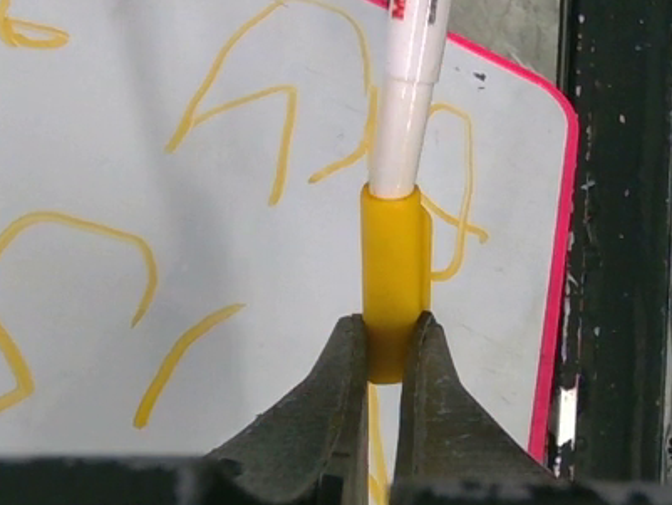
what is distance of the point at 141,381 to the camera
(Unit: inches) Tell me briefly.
I'd say 8.4 inches.
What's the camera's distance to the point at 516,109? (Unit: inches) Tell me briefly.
12.9 inches.
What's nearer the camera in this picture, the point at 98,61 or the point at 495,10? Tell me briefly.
The closer one is the point at 98,61.
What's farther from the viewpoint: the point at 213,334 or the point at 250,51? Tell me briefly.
The point at 250,51 is farther.
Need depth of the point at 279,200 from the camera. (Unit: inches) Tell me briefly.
10.3 inches, roughly.
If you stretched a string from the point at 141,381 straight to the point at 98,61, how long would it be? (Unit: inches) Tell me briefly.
About 4.8 inches.
